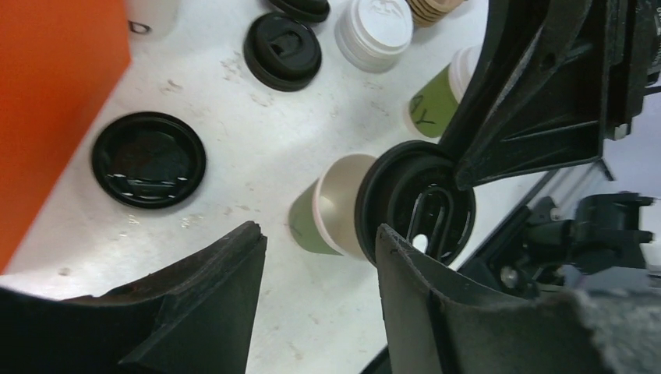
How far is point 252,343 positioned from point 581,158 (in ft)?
0.970

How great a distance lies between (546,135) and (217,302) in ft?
0.645

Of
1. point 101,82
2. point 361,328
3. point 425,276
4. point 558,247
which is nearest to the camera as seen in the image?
point 425,276

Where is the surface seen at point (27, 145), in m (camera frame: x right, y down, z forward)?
(-0.190, -0.029, 0.210)

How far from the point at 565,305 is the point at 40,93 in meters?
0.268

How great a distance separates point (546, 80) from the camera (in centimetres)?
17.3

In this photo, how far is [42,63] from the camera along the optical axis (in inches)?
7.44

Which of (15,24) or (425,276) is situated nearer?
(425,276)

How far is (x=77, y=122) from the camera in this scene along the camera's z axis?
26.6 cm

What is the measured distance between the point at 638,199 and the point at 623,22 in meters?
0.324

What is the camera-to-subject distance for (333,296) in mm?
359

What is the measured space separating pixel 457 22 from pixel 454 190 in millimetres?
465

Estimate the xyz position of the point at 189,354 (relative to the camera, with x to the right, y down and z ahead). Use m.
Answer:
(-0.031, 0.036, 0.074)

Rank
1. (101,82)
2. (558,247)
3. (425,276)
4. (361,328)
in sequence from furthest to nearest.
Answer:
(558,247) → (361,328) → (101,82) → (425,276)

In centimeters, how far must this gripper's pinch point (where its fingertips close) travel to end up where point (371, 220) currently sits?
5.9

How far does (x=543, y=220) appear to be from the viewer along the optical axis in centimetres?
52.7

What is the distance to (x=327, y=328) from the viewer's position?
1.145ft

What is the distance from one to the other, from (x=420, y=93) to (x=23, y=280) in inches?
17.09

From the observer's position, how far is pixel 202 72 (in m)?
0.349

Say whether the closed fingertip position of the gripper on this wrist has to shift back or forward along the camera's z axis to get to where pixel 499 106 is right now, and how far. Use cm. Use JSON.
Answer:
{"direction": "forward", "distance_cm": 4.1}

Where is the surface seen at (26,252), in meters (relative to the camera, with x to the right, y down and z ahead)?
(-0.234, 0.047, 0.258)

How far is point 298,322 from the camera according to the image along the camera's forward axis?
337 mm

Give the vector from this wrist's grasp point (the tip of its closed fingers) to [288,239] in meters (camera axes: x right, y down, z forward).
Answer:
(-0.037, 0.033, 0.201)

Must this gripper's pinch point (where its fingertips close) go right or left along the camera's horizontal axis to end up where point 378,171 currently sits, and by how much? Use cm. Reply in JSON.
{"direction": "right", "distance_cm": 3.4}

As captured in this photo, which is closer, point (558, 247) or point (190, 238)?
point (190, 238)

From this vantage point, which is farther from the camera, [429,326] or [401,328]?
[401,328]

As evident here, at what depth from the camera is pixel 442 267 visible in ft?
0.312
